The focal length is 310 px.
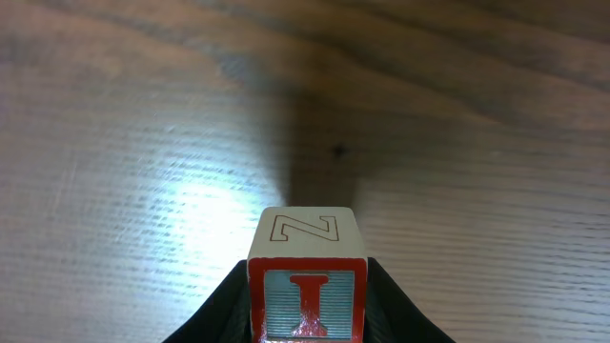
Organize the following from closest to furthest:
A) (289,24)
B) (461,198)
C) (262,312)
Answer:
(262,312)
(289,24)
(461,198)

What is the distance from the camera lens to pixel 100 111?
0.11m

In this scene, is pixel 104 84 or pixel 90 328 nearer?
pixel 104 84

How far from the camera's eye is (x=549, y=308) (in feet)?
0.48

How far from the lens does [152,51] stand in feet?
0.36

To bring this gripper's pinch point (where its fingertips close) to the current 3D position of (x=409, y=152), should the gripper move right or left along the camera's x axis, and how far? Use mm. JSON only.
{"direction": "right", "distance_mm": 42}

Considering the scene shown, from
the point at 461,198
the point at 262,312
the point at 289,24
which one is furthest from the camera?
the point at 461,198

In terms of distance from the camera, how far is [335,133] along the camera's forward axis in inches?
4.67

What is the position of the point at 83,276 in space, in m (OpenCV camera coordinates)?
(-0.097, 0.047, 0.136)

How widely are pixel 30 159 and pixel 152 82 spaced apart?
0.06 meters

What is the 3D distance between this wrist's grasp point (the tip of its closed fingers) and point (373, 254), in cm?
5.1

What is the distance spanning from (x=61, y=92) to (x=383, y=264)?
14.5cm

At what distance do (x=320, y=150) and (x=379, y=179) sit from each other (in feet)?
0.09

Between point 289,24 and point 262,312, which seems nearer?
point 262,312

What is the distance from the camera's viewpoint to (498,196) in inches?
5.04

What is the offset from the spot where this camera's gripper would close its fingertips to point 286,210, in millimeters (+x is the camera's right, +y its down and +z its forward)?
(-5, -22, 4)

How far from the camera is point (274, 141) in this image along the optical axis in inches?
4.69

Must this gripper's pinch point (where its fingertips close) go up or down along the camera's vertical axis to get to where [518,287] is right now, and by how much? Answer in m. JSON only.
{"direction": "down", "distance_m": 0.020}

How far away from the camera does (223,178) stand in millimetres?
123

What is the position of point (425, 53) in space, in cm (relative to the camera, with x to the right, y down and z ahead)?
(4.4, -4.2, 11.0)

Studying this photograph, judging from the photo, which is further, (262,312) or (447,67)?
(447,67)

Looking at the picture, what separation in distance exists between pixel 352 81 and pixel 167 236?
9.8 cm

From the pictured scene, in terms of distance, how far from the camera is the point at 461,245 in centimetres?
13.5

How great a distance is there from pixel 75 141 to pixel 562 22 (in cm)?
18.4

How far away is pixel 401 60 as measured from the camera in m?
0.11

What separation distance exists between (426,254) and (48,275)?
167 millimetres

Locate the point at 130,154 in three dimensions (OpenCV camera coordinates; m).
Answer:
(-0.067, -0.006, 0.119)
